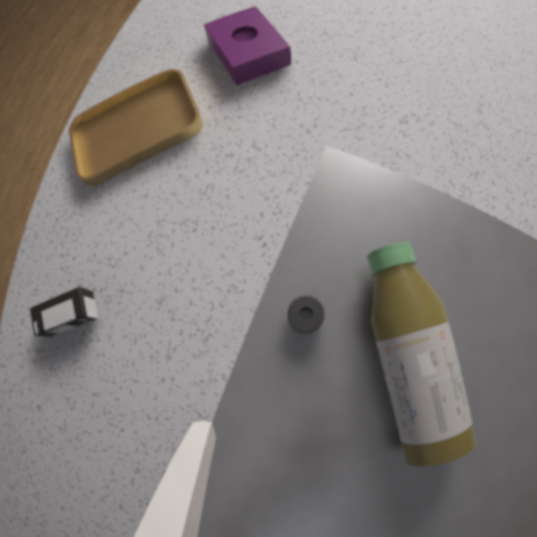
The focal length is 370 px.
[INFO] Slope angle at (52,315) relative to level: 0°
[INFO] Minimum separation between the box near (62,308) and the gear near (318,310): 14.2 cm
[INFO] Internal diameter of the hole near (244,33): 2.4 cm
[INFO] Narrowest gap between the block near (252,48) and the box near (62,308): 20.8 cm
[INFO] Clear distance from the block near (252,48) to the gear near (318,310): 19.5 cm
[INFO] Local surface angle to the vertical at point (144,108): 90°
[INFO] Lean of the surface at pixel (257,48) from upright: 89°
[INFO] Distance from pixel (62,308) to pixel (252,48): 25.6 cm
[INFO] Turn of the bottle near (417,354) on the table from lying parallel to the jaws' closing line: 76°
